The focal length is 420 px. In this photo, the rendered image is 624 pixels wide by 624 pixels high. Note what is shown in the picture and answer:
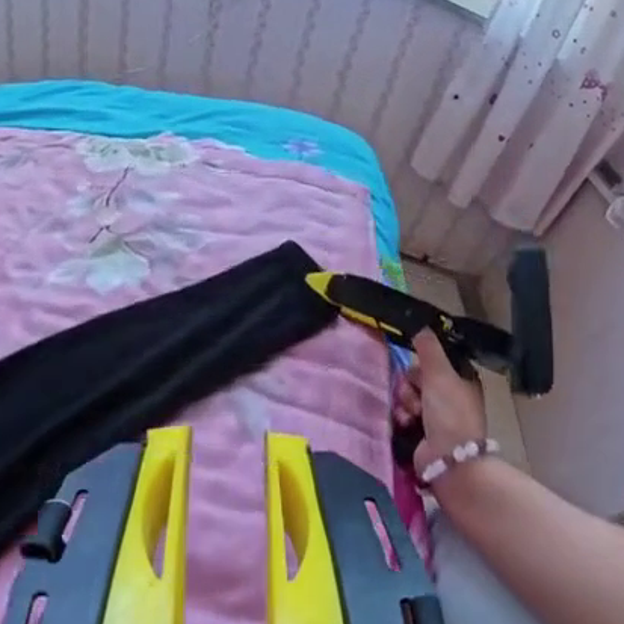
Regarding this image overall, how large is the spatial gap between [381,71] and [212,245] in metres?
1.240

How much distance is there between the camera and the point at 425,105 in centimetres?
149.6

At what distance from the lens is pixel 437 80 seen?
1.431 meters

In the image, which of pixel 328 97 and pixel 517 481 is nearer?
pixel 517 481

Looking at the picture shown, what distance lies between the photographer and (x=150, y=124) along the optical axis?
0.754m

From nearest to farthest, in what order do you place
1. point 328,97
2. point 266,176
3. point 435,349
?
point 435,349, point 266,176, point 328,97

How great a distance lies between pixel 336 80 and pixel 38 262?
132.8 cm

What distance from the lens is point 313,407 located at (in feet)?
1.297

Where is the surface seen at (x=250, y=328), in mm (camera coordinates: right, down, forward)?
(-61, 16, 421)

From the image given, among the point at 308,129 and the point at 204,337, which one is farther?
the point at 308,129

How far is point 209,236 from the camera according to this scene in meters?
0.533

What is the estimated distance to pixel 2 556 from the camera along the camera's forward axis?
0.203m

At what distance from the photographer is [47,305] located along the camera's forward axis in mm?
387

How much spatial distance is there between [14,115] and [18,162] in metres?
0.223

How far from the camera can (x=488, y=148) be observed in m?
1.434

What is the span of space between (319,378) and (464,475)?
0.167 metres

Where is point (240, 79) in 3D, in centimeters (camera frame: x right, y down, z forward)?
(-21.9, -84.8, 143.6)

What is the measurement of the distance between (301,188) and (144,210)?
25.1 centimetres

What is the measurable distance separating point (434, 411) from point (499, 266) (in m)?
1.708

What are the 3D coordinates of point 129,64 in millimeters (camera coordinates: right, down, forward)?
(-604, -943, 1357)

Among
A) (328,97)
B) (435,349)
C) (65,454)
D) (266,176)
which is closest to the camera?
(65,454)

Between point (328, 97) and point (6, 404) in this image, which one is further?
point (328, 97)

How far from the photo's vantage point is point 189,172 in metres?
0.641
